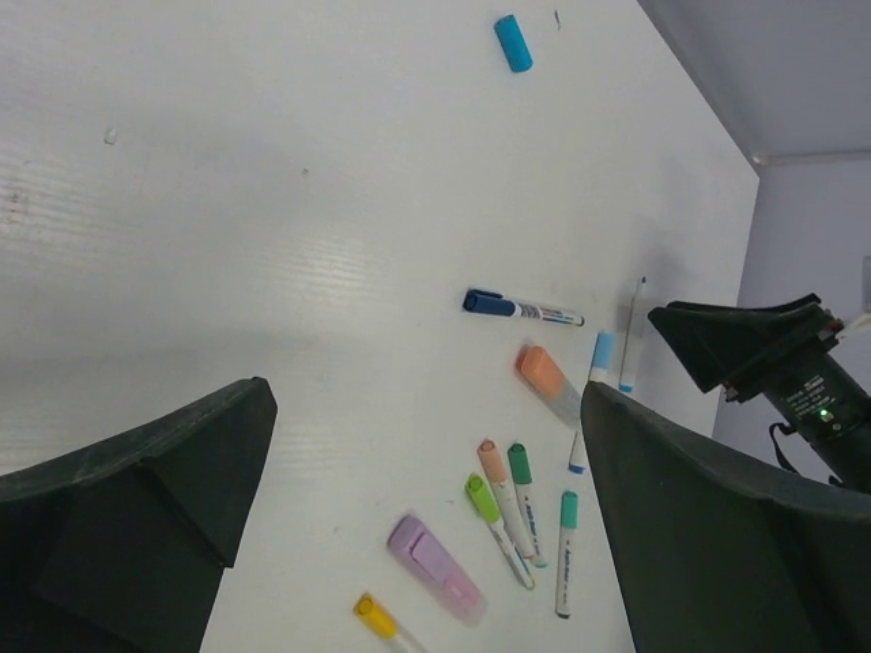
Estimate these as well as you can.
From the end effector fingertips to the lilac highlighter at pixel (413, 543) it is 18 cm.
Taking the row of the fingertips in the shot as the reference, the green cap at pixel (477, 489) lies below it.
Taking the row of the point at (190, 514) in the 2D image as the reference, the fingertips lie above it.
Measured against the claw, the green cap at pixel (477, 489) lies right.
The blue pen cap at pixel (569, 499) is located 35 cm from the end effector's fingertips.
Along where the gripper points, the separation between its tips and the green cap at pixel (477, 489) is 6 cm.
